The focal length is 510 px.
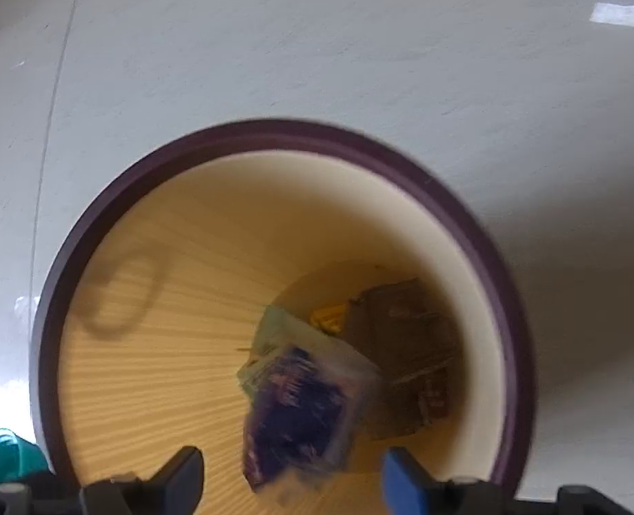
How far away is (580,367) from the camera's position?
39.1cm

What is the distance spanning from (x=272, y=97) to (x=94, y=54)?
0.275 metres

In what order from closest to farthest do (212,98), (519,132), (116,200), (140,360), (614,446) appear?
(116,200)
(140,360)
(614,446)
(519,132)
(212,98)

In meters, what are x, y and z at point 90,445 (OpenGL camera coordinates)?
(-0.123, -0.099, -0.246)

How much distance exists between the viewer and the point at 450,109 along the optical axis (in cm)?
45.8

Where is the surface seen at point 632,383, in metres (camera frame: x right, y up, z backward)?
(0.276, -0.099, -0.375)

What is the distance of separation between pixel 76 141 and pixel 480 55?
465 millimetres

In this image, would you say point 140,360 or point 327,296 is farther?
point 327,296

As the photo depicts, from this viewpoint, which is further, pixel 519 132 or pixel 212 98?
pixel 212 98

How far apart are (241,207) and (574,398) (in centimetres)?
31.5

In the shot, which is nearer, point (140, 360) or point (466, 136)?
point (140, 360)

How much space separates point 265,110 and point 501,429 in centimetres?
41.1

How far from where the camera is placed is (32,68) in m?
0.622

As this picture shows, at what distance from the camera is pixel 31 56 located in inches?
24.71

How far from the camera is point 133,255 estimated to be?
269 millimetres

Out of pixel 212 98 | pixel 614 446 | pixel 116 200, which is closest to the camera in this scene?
pixel 116 200

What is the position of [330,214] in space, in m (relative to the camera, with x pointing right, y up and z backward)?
(0.008, 0.026, -0.313)

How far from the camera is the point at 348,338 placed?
373 mm

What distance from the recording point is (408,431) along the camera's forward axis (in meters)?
0.359

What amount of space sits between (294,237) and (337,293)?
0.107m

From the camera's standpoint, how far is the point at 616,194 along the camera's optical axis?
0.406 m

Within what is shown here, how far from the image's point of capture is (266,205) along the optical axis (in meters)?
0.293

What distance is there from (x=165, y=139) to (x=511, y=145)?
35.2 cm
